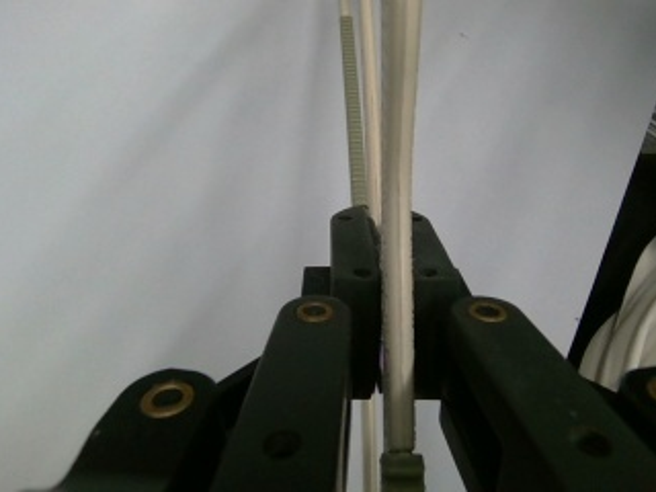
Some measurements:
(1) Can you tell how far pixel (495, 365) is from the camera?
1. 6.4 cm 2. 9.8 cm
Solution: 1. 6.4 cm
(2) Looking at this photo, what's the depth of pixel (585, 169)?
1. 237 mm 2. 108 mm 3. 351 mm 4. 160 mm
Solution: 1. 237 mm
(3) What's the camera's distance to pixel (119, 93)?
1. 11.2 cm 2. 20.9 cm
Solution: 2. 20.9 cm
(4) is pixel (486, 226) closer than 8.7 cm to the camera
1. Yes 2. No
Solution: 2. No
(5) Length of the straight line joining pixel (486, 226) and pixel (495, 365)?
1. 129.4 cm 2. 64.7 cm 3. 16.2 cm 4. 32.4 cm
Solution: 3. 16.2 cm
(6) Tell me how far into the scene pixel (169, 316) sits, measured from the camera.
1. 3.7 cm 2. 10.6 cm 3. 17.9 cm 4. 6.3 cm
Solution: 3. 17.9 cm
